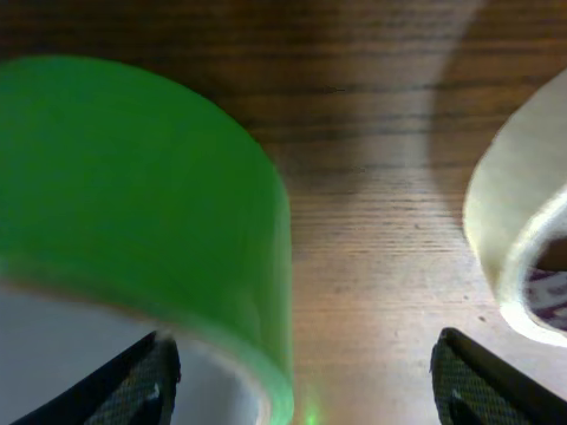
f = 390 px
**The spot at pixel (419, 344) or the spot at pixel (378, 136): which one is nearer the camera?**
spot at pixel (378, 136)

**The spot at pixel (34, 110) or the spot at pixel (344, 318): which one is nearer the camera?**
spot at pixel (34, 110)

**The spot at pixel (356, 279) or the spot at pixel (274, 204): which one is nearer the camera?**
spot at pixel (274, 204)

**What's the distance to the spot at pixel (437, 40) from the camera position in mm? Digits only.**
75

